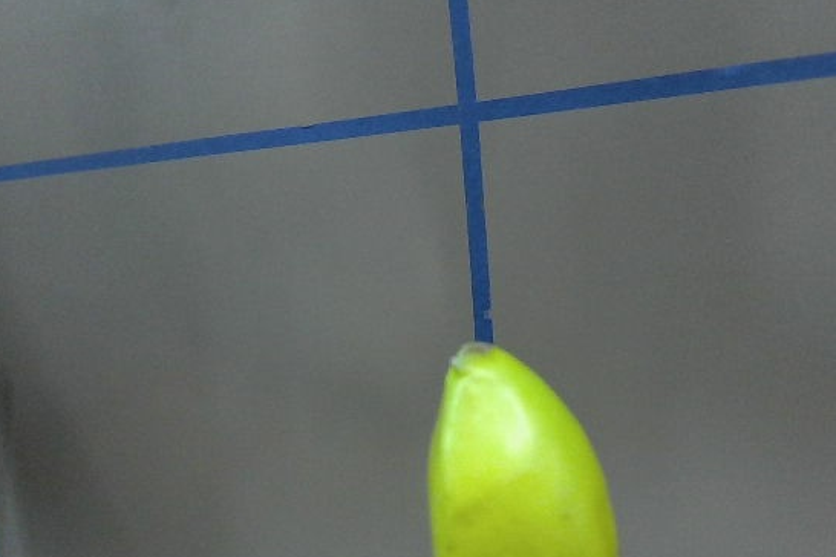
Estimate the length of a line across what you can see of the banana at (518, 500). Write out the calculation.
Actual size: about 3.1 cm
Edges: (430, 510), (607, 491)
Size in pixels = sqrt((607 - 430)^2 + (510 - 491)^2) = 178 px
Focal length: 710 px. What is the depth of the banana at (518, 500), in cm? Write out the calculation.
Depth = focal length * actual size / size in pixels = 710 * 3.1 / 178 = 12.4 cm
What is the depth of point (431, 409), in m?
0.384
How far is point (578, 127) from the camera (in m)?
0.341
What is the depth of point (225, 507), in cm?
44.1
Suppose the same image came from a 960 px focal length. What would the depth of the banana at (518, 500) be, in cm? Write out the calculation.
Depth = focal length * actual size / size in pixels = 960 * 3.1 / 178 = 16.7 cm
